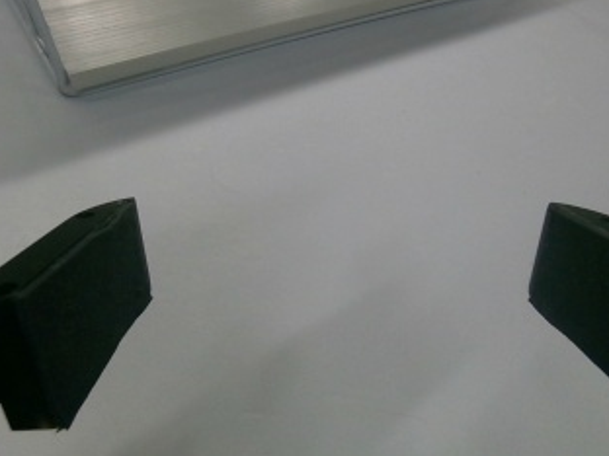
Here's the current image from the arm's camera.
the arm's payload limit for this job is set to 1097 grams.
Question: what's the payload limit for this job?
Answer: it's set to 1097 grams.

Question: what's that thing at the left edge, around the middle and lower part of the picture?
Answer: it looks like one of the gripper's own fingers.

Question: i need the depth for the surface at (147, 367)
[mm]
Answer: 144

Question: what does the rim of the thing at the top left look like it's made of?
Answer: shiny metal, or maybe plastic

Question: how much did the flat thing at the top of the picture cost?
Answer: i can't tell its price from a photo.

